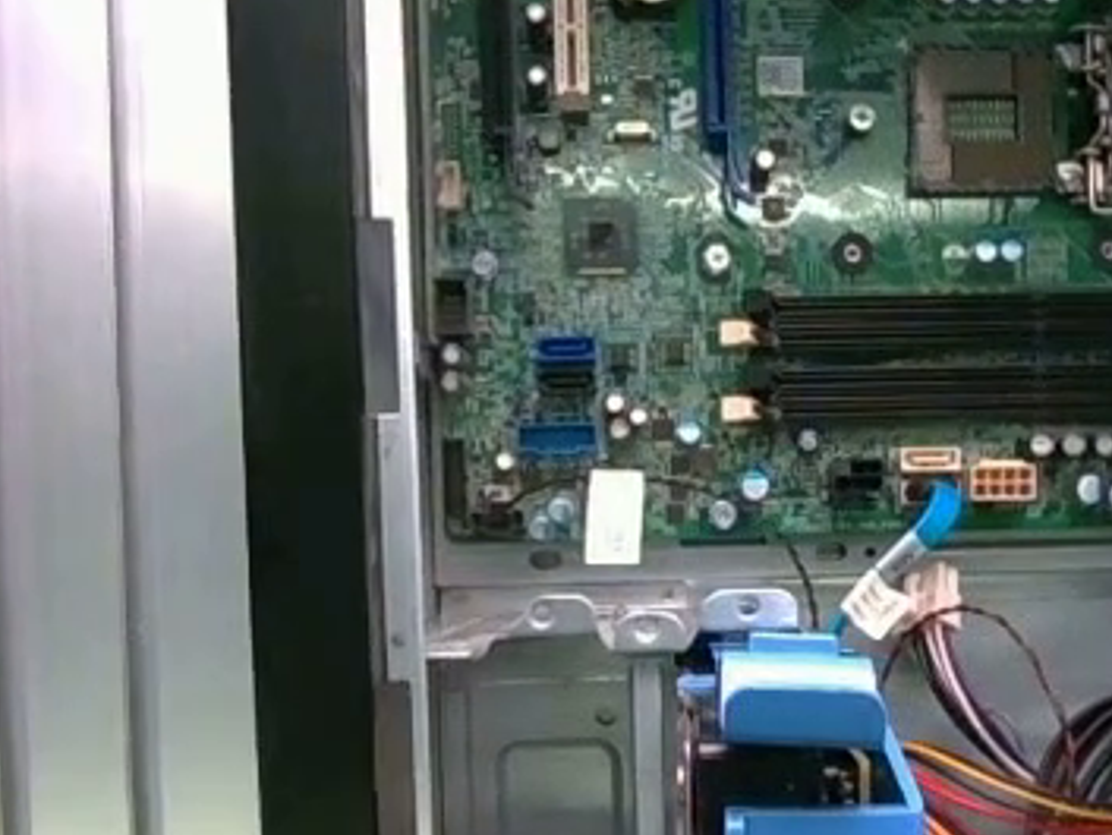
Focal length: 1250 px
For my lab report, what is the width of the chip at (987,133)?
4.1 cm
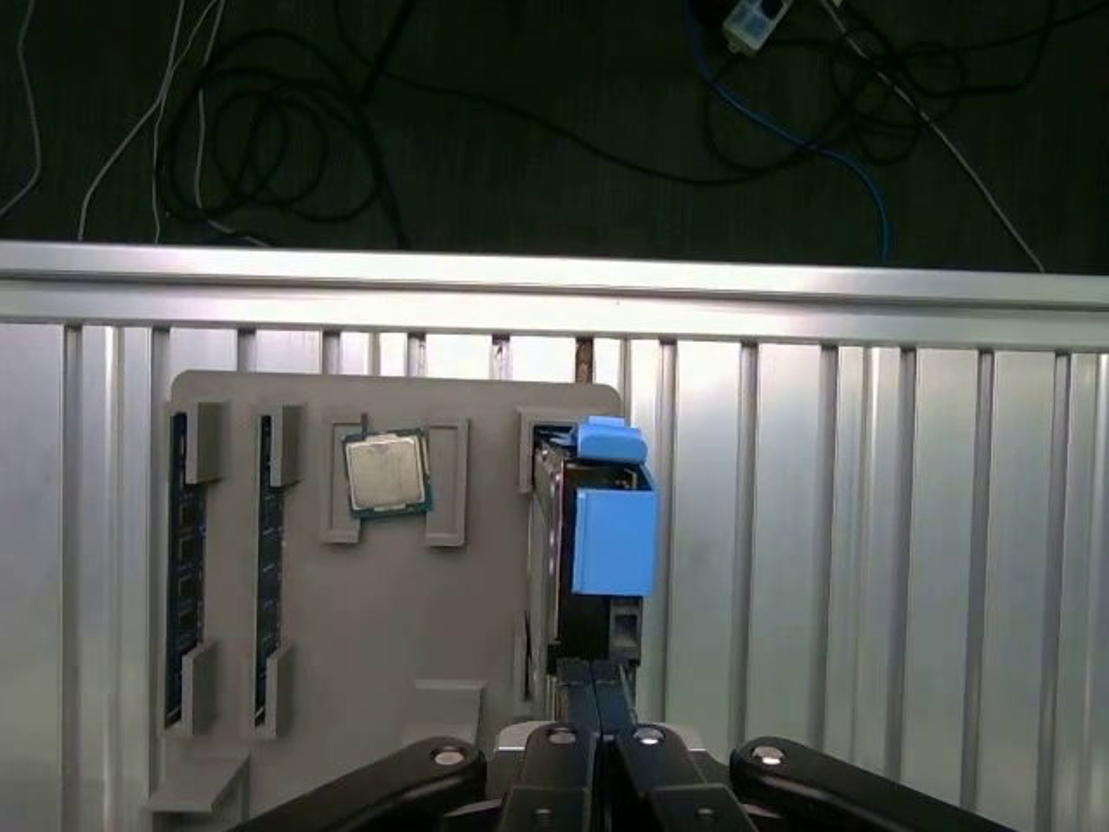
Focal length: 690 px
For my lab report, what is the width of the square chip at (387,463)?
3.6 cm
